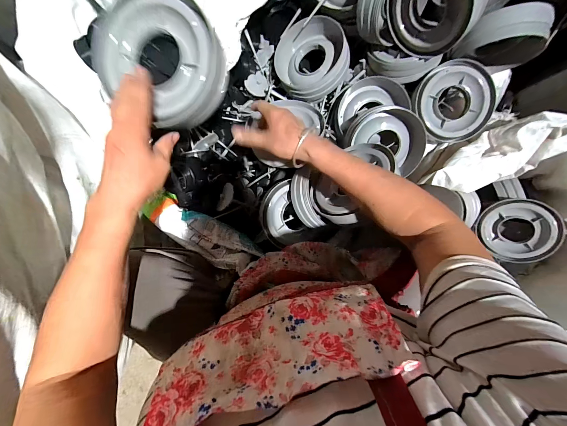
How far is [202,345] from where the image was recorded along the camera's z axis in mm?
259

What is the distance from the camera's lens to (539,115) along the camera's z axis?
53.1cm

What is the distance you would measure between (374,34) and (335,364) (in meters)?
0.602

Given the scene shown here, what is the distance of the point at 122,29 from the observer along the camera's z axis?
1.015 feet

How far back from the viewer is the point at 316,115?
0.524 meters

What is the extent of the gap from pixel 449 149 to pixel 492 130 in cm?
8.8

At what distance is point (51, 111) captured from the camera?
45.6 centimetres

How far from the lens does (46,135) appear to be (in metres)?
0.439

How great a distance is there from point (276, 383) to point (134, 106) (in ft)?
1.020

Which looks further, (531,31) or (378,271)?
(531,31)

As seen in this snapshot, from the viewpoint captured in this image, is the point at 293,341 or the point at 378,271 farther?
the point at 378,271

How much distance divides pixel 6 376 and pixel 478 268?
517mm

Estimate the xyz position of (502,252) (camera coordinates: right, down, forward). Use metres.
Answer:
(0.605, 0.110, 0.685)

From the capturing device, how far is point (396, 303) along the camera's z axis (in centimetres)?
40.5

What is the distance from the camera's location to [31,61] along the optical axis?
1.629 feet

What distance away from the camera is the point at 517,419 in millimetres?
132

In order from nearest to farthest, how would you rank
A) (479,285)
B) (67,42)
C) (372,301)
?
(479,285), (372,301), (67,42)

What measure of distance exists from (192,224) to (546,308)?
3.315 ft

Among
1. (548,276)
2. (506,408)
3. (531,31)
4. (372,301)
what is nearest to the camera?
(506,408)

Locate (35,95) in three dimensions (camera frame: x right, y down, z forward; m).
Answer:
(-0.451, -0.213, 0.451)

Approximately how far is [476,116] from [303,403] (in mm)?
645

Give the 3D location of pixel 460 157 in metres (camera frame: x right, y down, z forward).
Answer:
(0.355, -0.111, 0.498)

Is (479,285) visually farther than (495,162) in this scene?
No
